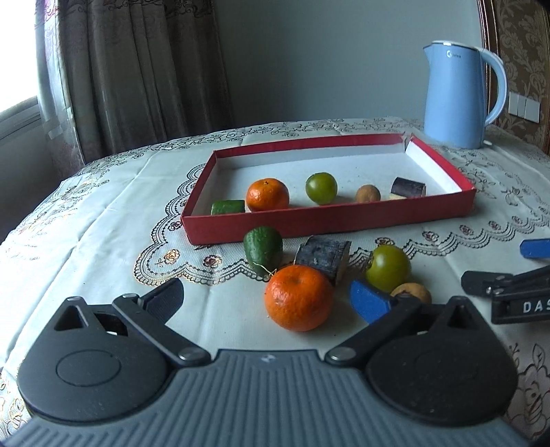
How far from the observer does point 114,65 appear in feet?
2.010

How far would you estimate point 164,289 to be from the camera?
11.7cm

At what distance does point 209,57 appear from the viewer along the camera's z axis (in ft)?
3.615

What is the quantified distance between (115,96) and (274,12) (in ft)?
2.705

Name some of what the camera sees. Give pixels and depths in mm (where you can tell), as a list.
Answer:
- green fruit (387, 268): 161 mm
- red box (327, 224): 229 mm
- longan (410, 292)
- blue kettle (457, 93): 371 mm

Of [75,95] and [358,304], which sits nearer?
[358,304]

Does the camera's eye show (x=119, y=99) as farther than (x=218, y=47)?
No

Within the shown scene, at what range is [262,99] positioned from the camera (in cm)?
119.8

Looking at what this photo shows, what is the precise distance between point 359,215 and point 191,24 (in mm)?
1219

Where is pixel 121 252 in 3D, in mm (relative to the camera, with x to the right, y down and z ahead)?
(-161, 37, 248)

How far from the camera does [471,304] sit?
72 millimetres

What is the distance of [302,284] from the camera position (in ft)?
0.502

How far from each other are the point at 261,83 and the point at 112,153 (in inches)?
31.39

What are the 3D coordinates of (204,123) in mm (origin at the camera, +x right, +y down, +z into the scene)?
(-313, -464, 1173)

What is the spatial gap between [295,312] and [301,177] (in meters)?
0.227

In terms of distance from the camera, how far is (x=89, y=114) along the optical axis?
601 millimetres

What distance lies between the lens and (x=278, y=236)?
20.9 cm

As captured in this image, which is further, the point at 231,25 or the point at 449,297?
the point at 231,25
